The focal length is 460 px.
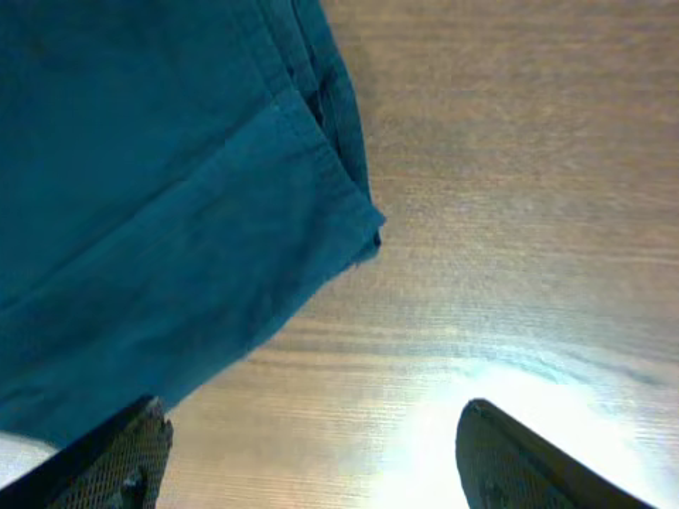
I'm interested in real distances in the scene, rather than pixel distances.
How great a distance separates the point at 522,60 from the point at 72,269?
10.40 inches

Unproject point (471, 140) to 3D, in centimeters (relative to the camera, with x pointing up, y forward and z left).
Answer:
(5.9, 24.0, -6.8)

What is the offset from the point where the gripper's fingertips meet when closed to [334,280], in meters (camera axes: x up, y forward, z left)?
(0.020, 0.154, -0.003)

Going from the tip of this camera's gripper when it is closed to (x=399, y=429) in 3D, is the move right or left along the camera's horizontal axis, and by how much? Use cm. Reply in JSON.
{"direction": "right", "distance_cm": 3.9}

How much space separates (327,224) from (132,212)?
0.107 meters

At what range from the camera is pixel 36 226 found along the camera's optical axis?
24.6 cm

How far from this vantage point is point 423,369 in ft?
0.831

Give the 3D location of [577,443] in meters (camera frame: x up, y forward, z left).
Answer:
(-0.103, 0.257, -0.130)

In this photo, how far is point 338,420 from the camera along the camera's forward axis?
25.7 cm

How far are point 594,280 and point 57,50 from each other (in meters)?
0.311

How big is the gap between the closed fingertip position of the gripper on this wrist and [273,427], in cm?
17.8

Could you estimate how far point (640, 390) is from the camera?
25.4 cm

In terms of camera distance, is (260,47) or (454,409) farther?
(454,409)

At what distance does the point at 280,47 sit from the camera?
0.234m

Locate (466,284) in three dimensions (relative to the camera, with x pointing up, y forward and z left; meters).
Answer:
(-0.016, 0.248, -0.067)

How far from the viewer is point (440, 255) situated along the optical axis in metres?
0.247

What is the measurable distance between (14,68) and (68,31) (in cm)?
3.6

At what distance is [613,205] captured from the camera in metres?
0.243

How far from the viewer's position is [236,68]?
23.6cm

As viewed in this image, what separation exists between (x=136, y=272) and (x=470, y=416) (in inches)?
8.26

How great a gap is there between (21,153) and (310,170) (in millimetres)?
161

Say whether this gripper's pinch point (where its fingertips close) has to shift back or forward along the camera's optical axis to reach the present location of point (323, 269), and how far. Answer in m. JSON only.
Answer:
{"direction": "forward", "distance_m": 0.148}

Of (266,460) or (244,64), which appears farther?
(266,460)

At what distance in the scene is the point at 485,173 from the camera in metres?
0.242

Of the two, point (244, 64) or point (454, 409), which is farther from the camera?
point (454, 409)
